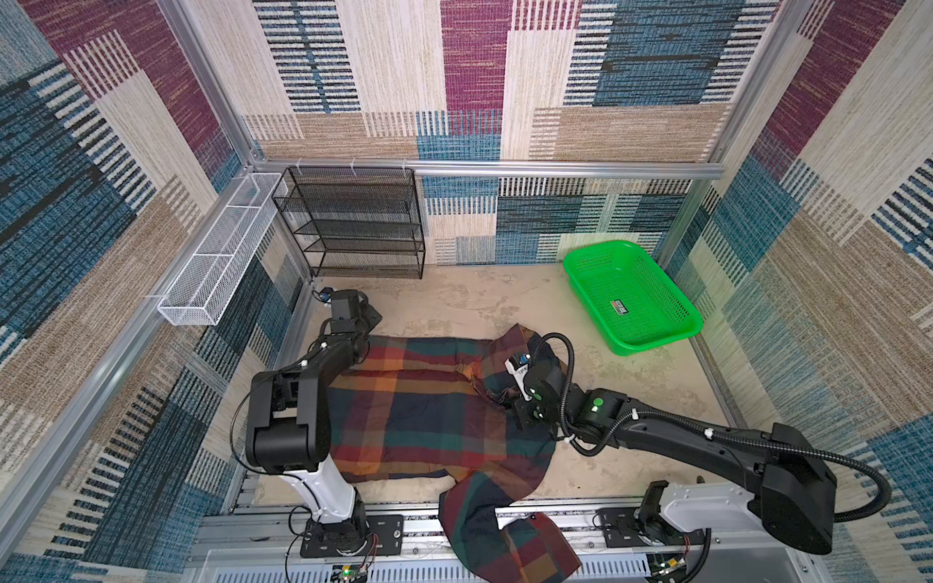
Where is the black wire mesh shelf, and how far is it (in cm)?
(376, 231), 116.1 cm
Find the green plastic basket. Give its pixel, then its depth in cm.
(633, 307), 111.6 cm
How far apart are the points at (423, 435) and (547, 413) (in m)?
0.35
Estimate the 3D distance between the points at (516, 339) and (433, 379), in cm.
24.0
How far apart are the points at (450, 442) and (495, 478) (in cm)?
13.4
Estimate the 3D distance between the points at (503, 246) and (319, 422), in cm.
86.4
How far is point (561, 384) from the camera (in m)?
0.61
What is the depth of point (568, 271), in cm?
109.7
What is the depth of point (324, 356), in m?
0.60
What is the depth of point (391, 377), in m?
0.97
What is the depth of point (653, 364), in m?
1.00
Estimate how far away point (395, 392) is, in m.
0.95
